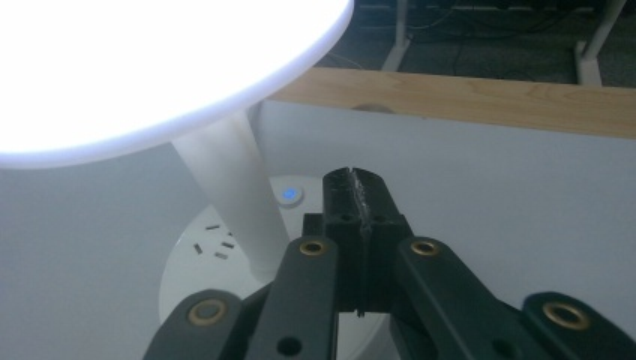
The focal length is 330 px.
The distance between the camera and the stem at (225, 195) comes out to 4.1 inches.
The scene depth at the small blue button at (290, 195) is 7.1 inches.
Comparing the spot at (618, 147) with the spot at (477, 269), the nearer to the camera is the spot at (477, 269).
